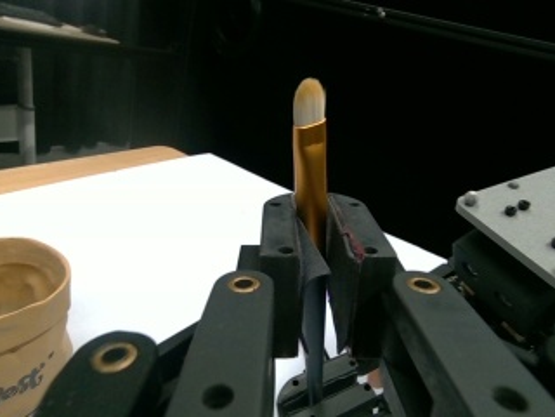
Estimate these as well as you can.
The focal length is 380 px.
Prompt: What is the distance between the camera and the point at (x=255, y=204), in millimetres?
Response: 514 millimetres

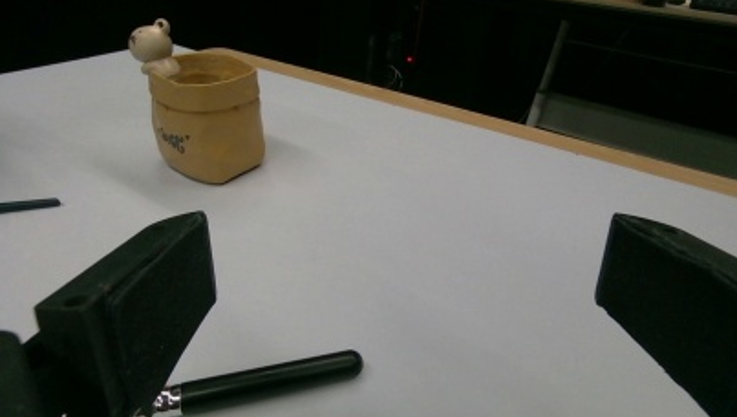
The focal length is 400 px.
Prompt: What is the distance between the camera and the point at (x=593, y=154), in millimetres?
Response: 420 millimetres

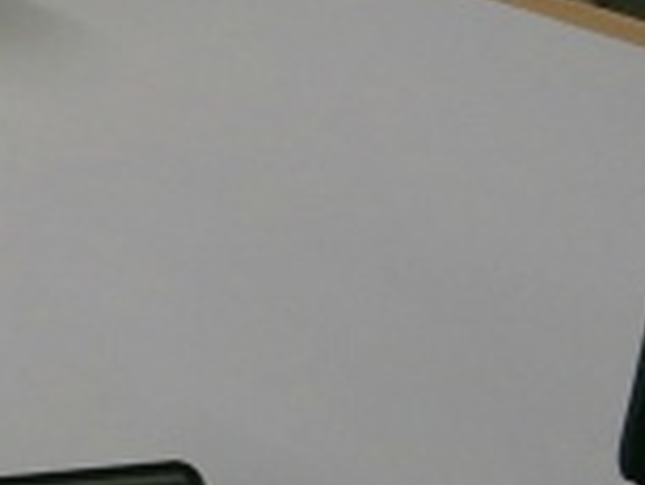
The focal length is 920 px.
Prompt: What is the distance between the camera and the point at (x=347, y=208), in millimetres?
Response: 269 millimetres

